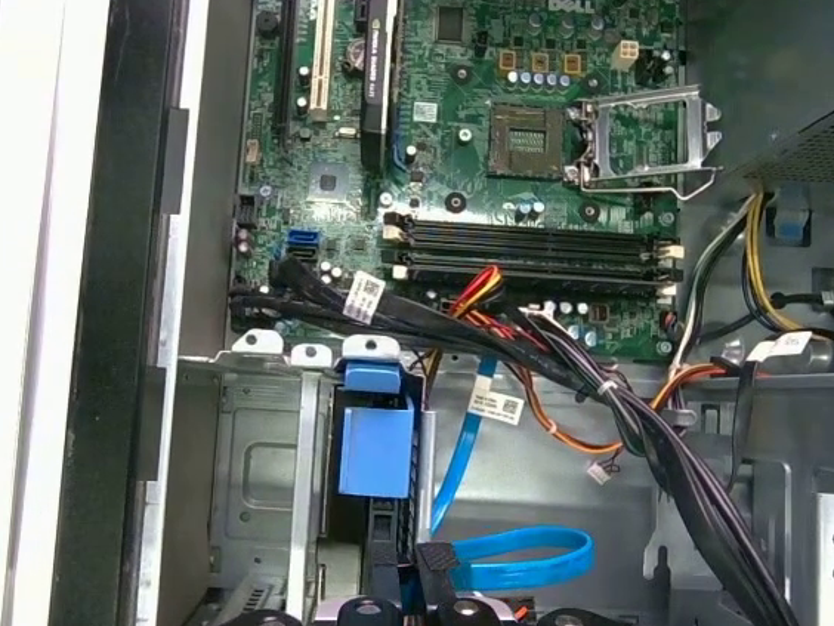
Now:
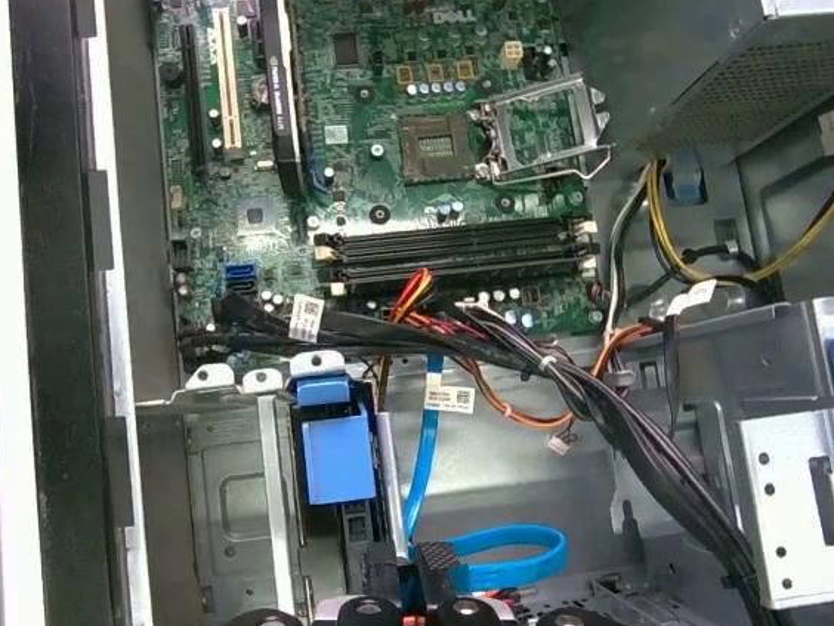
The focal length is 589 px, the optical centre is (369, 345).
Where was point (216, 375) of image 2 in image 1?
[265, 341]
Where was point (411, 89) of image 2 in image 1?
[512, 76]
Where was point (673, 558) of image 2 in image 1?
[700, 615]
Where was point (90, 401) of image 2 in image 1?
[134, 346]
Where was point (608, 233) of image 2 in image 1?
[694, 261]
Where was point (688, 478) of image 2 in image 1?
[740, 538]
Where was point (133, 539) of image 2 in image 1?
[154, 494]
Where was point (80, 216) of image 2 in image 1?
[155, 154]
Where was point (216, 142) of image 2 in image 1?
[301, 101]
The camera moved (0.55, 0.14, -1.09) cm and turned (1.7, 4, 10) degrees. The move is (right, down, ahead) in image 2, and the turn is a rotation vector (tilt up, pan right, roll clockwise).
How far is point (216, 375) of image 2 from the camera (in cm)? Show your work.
Same point in image 1: (265, 341)
Lens distortion: small
Corrected for the turn = (265, 341) rotated by (-1.7, -4, -10) degrees = (225, 380)
Parallax in x = 225 - 216 = 9 px, too small to triangulate
Depth by eye ≈ 18.3 cm
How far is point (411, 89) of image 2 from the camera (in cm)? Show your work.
Same point in image 1: (512, 76)
Lens distortion: small
Corrected for the turn = (512, 76) rotated by (-1.7, -4, -10) degrees = (422, 83)
Parallax in x = 422 - 411 = 11 px
Pixels from centre = 422 - 369 = 53 px
Depth = (focal length * move right - pixels from centre * move ahead) / parallax = (589 * 0.55 - 53 * (-1.09)) / 11 = (323.95 - (-57.77)) / 11 = 381.72 / 11 = 34.7 cm
